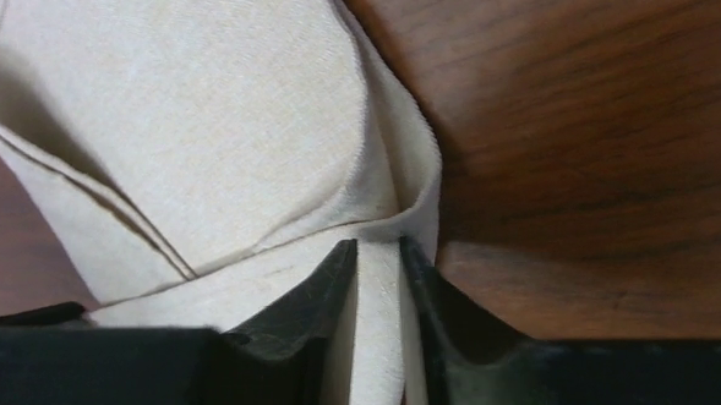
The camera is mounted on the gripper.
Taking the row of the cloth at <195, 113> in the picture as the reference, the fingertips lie below it.
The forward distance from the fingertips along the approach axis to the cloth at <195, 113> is 57 millimeters.
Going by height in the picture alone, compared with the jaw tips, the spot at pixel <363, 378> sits lower.
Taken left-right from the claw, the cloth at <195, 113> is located 69 millimeters to the left.
